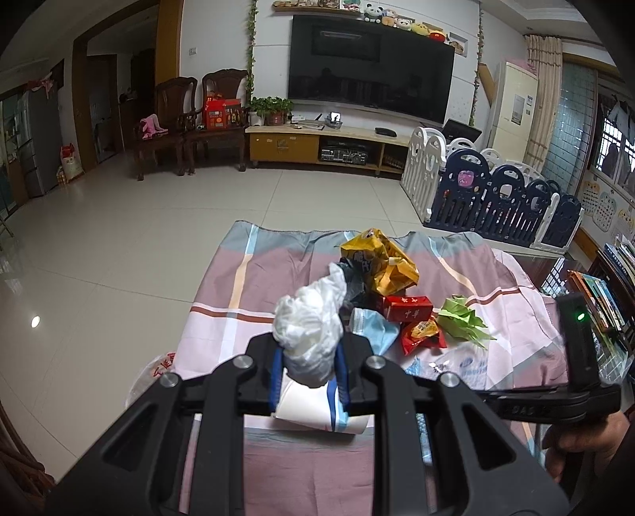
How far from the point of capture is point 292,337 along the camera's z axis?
9.2 cm

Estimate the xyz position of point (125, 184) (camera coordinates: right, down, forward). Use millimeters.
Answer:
(-1894, -738, 1930)

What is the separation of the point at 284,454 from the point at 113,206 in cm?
222.5

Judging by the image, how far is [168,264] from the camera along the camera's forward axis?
1081 millimetres

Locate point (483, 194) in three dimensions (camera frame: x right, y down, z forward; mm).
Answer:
(1182, -412, 1293)

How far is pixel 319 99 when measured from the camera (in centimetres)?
207.1

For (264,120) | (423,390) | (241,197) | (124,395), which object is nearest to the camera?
(423,390)

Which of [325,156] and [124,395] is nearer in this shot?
[124,395]

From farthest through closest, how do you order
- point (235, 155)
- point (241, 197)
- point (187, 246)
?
point (235, 155) > point (241, 197) > point (187, 246)

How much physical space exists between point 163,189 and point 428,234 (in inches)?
82.55

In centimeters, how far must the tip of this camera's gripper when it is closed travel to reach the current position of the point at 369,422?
17.7

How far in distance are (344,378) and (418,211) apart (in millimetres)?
1777

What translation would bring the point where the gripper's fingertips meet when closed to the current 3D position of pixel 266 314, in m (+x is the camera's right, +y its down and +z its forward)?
(-0.056, 0.047, 0.194)

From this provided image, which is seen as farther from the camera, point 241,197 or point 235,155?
point 235,155

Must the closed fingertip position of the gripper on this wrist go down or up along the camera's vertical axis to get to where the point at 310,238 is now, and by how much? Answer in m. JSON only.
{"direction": "up", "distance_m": 0.066}

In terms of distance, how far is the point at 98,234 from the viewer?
124.5 cm

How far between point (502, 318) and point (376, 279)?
0.253m

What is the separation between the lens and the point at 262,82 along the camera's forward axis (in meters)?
1.972

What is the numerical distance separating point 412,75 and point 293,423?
275.5 cm

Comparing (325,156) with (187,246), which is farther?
(325,156)

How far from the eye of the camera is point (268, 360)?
0.274 feet

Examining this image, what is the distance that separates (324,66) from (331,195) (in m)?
1.384

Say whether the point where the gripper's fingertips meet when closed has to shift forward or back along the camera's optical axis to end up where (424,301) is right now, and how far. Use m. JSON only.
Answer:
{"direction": "forward", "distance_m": 0.136}

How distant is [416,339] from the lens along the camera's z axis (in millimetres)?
271

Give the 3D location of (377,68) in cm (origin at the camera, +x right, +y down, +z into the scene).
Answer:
(68.4, -183.3, 180.1)

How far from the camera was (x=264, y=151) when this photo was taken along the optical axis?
2.015 meters

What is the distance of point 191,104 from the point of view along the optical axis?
6.729 ft
